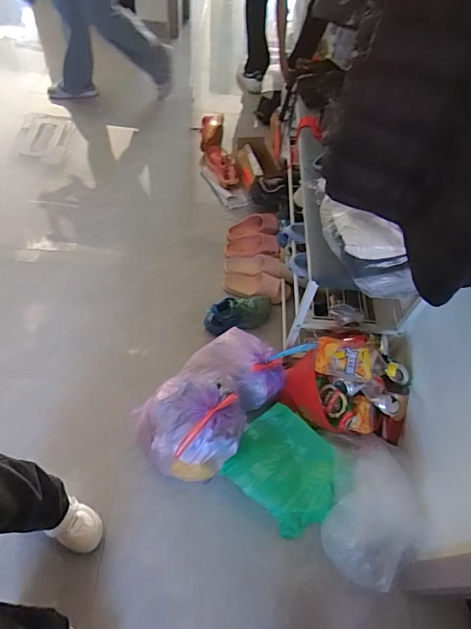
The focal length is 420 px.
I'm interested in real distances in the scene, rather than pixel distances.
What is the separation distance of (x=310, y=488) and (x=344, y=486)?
97 millimetres

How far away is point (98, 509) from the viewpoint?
112.3 centimetres

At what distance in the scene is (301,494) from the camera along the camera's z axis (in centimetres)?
104.9

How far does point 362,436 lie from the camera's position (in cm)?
114.6

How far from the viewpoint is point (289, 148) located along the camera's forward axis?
5.203ft

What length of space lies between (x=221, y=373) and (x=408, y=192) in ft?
2.038

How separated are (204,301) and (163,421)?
557 millimetres

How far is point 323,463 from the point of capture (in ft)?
3.564

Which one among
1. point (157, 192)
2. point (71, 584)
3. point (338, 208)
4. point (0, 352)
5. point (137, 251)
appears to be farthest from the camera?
point (157, 192)

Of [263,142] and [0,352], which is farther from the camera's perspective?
[263,142]

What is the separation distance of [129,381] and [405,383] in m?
0.814

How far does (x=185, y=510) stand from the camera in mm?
1150

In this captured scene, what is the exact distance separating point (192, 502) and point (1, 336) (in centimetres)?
83.2

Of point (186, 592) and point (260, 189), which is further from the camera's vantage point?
point (260, 189)

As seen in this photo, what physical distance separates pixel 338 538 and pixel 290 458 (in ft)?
0.733

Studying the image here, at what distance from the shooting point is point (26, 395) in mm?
1299

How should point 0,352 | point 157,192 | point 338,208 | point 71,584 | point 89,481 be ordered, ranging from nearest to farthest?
point 338,208
point 71,584
point 89,481
point 0,352
point 157,192

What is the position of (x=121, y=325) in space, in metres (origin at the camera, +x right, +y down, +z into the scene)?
(-0.393, 0.038, 1.464)

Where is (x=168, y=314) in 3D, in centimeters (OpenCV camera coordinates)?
(-23.6, 0.1, 149.2)

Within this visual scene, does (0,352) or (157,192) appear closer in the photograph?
(0,352)

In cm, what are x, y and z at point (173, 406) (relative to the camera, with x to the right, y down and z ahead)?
(-15.3, 22.8, 105.0)

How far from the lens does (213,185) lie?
1808 millimetres

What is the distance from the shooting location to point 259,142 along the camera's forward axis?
1763mm
